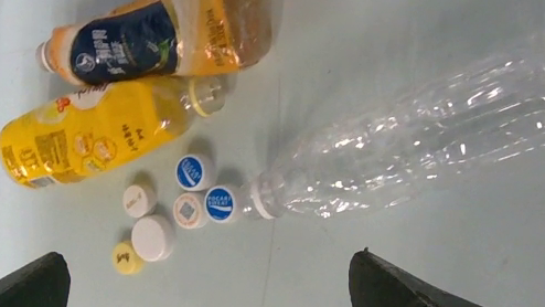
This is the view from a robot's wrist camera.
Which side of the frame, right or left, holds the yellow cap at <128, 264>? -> left
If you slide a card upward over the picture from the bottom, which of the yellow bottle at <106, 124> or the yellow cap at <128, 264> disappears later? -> the yellow bottle
